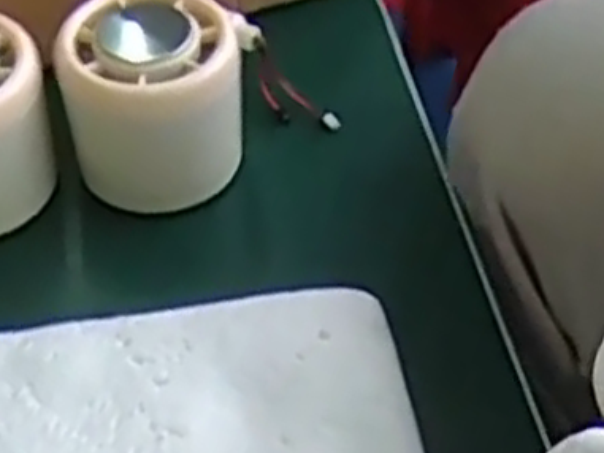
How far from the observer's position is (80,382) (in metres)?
0.33

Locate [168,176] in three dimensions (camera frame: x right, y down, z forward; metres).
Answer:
(-0.043, -0.016, 0.374)

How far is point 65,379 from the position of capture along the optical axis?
32.9 cm

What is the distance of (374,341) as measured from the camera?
1.106ft

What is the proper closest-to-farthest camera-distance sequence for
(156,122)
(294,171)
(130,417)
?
(130,417) < (156,122) < (294,171)

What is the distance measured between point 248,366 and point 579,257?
101 mm

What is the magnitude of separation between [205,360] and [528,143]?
0.12 meters

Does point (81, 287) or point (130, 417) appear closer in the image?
point (130, 417)

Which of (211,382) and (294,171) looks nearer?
(211,382)

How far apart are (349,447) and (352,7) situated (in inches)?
7.85

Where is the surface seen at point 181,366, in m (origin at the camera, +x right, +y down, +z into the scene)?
(-0.034, 0.039, 0.330)

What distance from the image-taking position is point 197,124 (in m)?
0.36

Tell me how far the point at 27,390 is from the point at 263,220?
0.11 meters

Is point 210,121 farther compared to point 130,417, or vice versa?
point 210,121

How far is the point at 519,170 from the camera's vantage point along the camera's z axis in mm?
348

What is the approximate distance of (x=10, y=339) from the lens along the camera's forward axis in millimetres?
338

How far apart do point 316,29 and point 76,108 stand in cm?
12.1

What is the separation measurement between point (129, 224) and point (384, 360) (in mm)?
103

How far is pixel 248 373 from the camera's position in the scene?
329 millimetres

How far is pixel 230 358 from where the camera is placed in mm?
332

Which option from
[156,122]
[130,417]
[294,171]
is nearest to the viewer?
[130,417]

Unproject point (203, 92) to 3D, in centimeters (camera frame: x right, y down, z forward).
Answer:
(-3.0, -4.1, 35.5)

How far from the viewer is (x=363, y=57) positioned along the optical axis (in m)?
0.44
